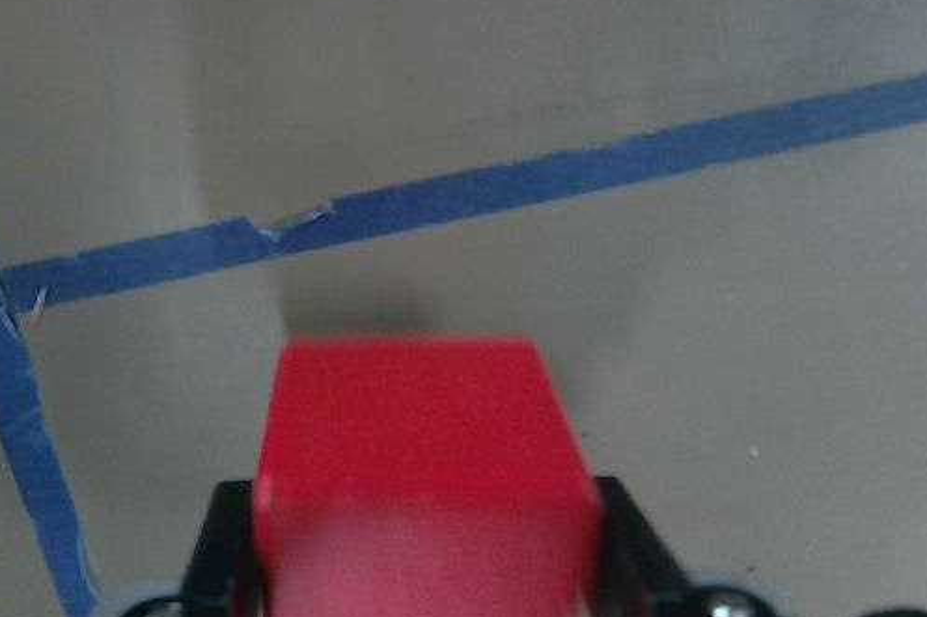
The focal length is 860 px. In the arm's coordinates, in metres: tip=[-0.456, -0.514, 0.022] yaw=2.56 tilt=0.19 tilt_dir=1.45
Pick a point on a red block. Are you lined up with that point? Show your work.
Red block: pixel (428, 509)
Spot straight below the gripper: (415, 524)
Offset right in the image ≈ -0.002 m
Offset up in the image ≈ 0.021 m
Image right, in the arm's axes = (cos(yaw), sin(yaw)) = (cos(2.56), sin(2.56)) = (-0.836, 0.549)
Image up, in the arm's axes = (-sin(yaw), cos(yaw)) = (-0.549, -0.836)
Move = offset right × image right + offset up × image up = -0.002 × (-0.836, 0.549) + 0.021 × (-0.549, -0.836) = (-0.010, -0.019) m
Goal = tip + move = (-0.456, -0.514) + (-0.010, -0.019) = (-0.466, -0.533) m
Distance to move = √((-0.010)² + (-0.019)²) = 0.021 m
Lined up (within 0.02 m)? 0.021 ≥ 0.02, so no
